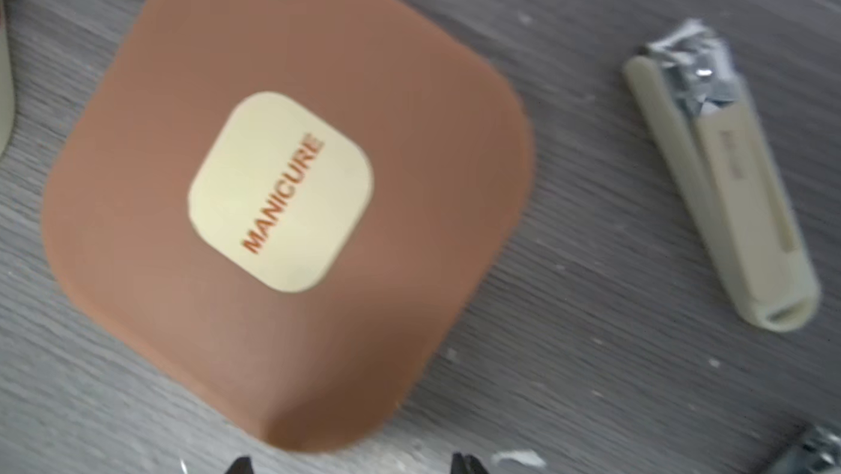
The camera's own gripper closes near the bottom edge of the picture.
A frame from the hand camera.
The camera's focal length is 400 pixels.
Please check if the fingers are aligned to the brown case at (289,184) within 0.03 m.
No.
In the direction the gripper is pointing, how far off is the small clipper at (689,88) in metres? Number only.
0.05
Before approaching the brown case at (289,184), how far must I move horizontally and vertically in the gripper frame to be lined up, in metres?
left by 0.02, then up by 0.06
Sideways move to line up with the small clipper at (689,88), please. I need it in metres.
right by 0.08
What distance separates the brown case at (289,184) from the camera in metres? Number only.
0.10
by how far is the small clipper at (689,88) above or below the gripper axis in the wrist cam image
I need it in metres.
up by 0.07
